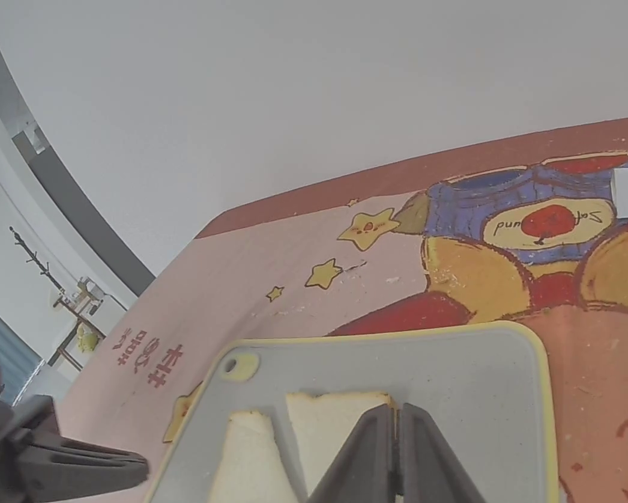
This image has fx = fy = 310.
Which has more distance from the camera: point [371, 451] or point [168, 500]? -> point [168, 500]
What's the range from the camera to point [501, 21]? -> approx. 0.231 metres
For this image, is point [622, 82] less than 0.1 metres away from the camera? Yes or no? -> no
